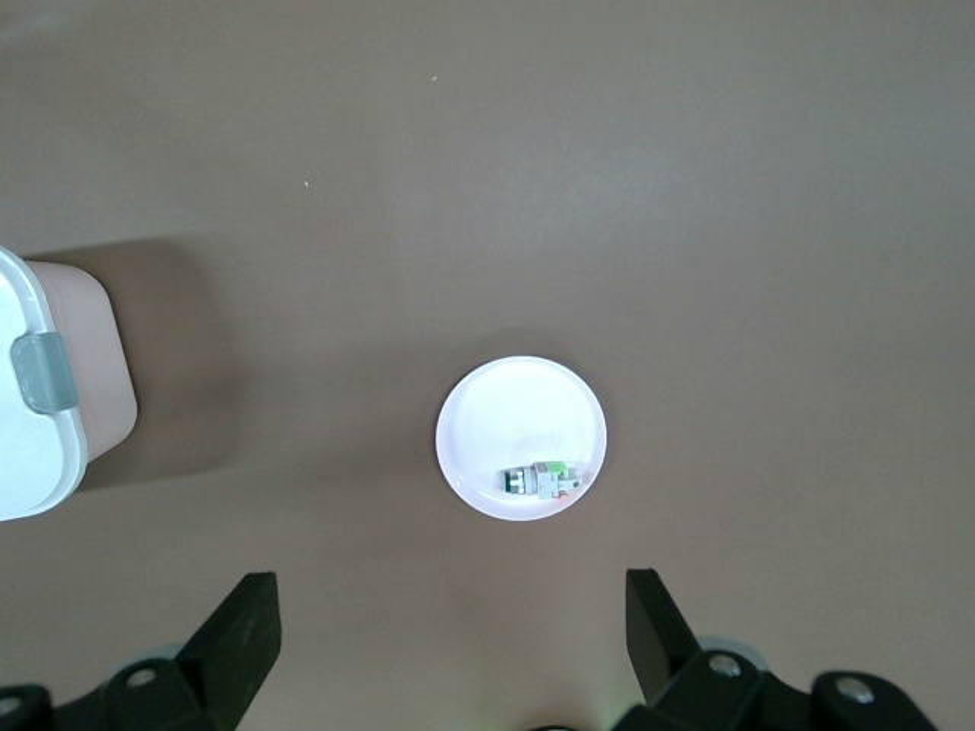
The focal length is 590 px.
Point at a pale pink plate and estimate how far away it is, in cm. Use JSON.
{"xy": [488, 411], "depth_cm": 64.4}
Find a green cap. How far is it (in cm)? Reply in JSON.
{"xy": [544, 480], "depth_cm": 64.5}
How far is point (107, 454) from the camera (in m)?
0.65
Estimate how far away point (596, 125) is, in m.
0.60
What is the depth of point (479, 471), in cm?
65.3
